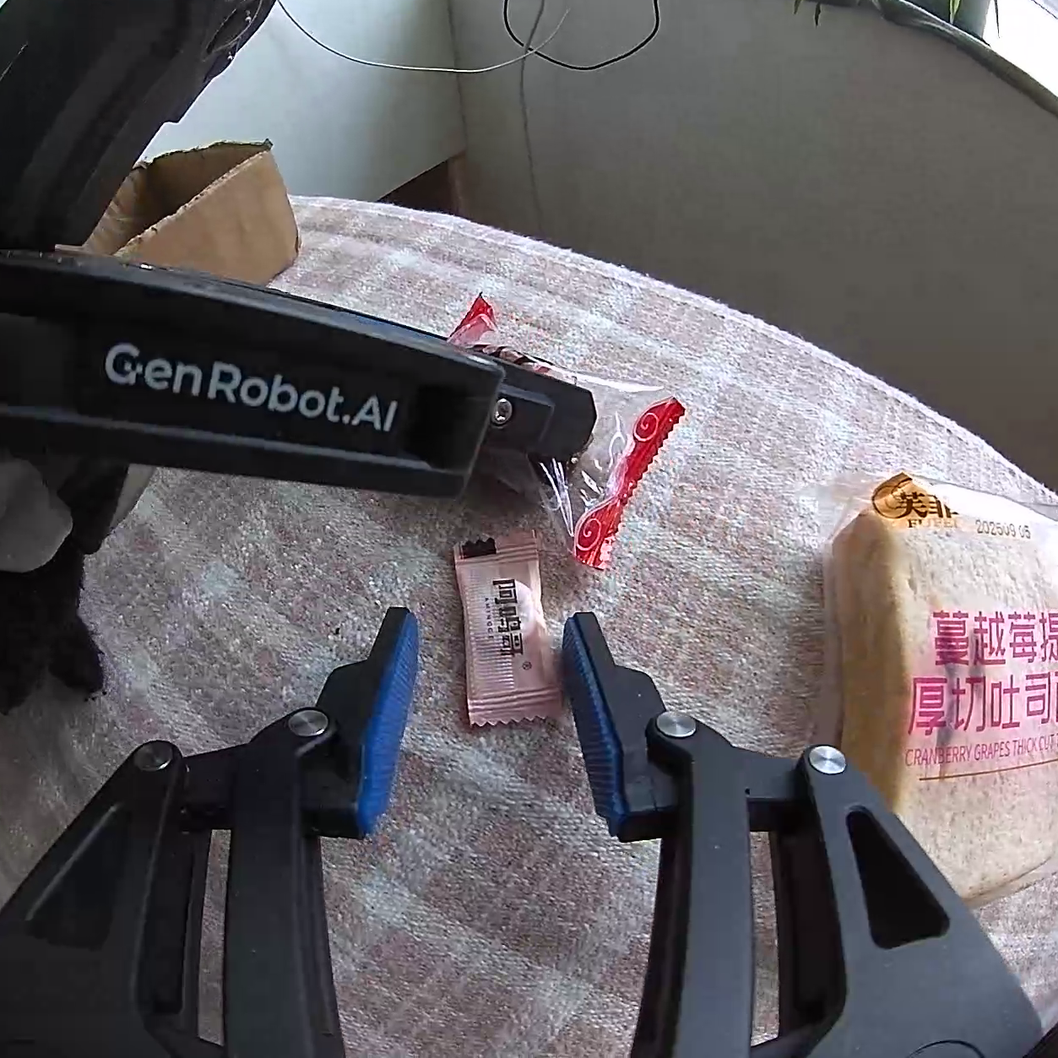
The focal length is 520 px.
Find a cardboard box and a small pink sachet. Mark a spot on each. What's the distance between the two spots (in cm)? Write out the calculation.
Cardboard box: pixel (211, 206), depth ≈ 17.1 cm
Small pink sachet: pixel (507, 637), depth ≈ 12.4 cm
Gap across the image ≈ 19.5 cm
Depth gap = 17.1 - 12.4 = 4.7 cm
Distance = sqrt(gap across the image^2 + depth gap^2) = sqrt(19.5^2 + 4.7^2) = 20.1 cm
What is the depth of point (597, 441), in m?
0.135
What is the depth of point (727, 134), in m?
0.392
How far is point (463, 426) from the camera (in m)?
0.063
